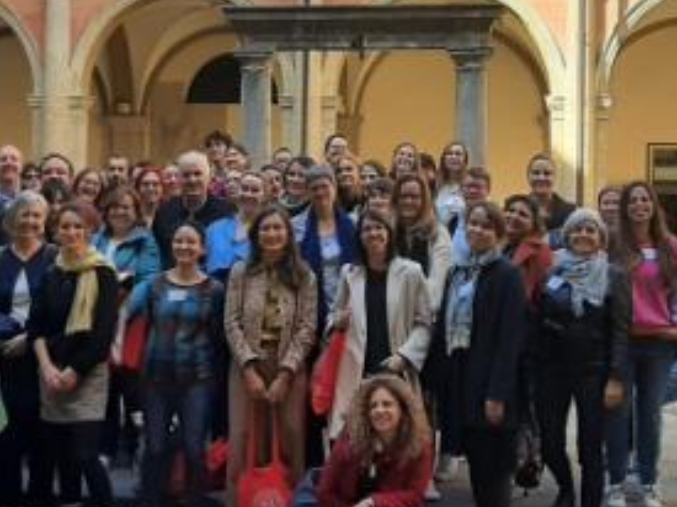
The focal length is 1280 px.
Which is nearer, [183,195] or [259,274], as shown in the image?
[259,274]

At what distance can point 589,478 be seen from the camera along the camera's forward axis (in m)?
6.81

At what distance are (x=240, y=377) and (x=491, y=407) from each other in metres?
1.31

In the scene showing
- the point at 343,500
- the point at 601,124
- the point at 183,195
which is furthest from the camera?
the point at 601,124

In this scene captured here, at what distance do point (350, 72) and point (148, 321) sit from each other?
16.5m

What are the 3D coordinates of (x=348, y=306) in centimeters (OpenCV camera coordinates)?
(5, 27, 670)

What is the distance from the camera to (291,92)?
18.8 m

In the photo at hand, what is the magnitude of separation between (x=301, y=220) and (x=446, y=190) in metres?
1.93

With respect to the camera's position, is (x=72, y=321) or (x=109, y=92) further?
(x=109, y=92)

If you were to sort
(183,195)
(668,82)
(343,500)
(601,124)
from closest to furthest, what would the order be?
(343,500)
(183,195)
(601,124)
(668,82)

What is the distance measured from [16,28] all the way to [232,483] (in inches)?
568

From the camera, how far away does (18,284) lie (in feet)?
22.5

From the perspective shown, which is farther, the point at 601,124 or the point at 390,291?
the point at 601,124

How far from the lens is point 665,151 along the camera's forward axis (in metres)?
23.3

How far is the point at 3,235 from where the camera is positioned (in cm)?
754

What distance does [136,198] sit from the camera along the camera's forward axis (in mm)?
7813

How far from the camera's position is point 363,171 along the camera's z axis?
9137 mm

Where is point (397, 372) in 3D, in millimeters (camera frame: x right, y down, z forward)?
(295, 600, 6566)

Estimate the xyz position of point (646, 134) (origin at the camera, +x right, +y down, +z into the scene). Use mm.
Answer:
(5536, -2167, 23340)

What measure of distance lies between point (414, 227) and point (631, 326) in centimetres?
128

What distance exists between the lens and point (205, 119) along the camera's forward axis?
24.3 meters

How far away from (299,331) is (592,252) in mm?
1572

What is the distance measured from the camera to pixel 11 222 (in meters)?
6.92
